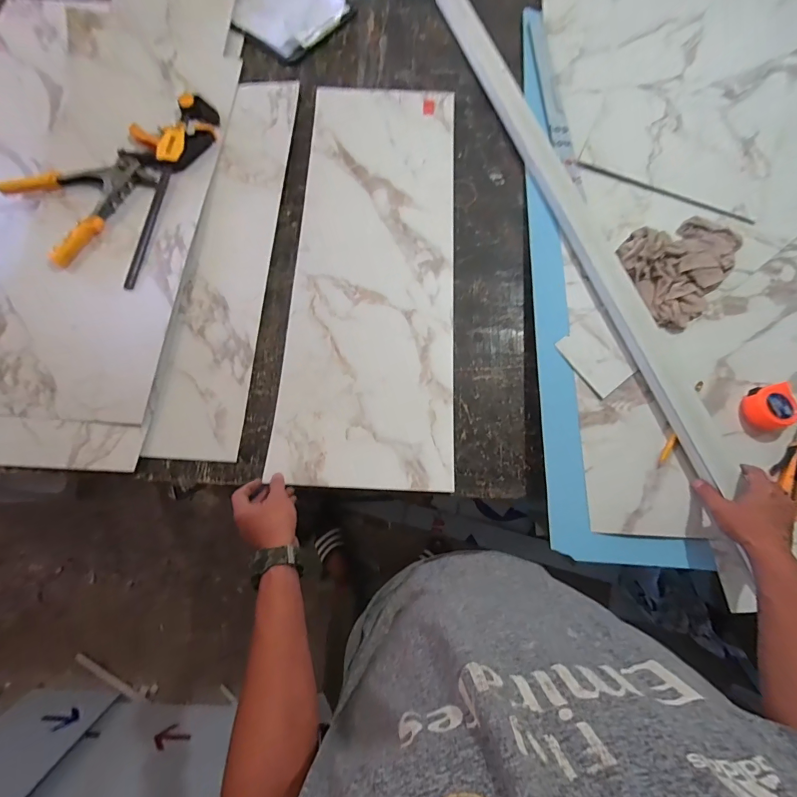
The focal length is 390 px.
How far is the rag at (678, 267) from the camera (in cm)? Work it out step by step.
Endpoints: (726, 227), (658, 326)
Actual span ≈ 22.1 cm
Span in pixels = √((726 - 658)² + (326 - 227)²) = 120 px
Distance = focal length · actual span / span in pixels = 390 · 22.1 / 120 = 71.8 cm
